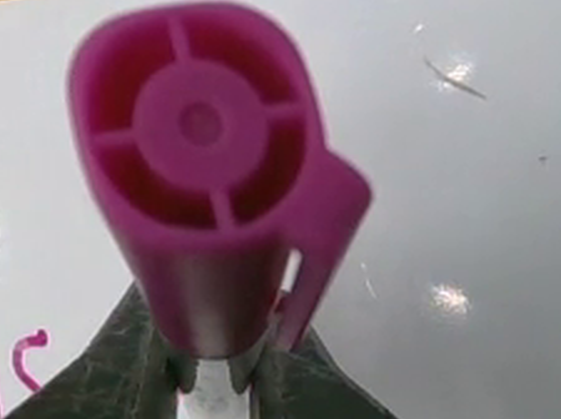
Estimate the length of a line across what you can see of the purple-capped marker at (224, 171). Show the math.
True size ≈ 1.3 cm
Edges: (112, 228), (320, 124)
Size in pixels = √((320 - 112)² + (228 - 124)²) = 233 px
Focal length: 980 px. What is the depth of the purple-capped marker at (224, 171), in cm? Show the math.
Distance from the camera = focal length · true size / size in pixels = 980 · 1.3 / 233 = 5.5 cm
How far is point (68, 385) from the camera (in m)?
0.100
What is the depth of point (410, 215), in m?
0.175
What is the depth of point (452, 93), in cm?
16.6
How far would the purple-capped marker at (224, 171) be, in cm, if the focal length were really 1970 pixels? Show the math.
Distance from the camera = focal length · true size / size in pixels = 1970 · 1.3 / 233 = 11.0 cm
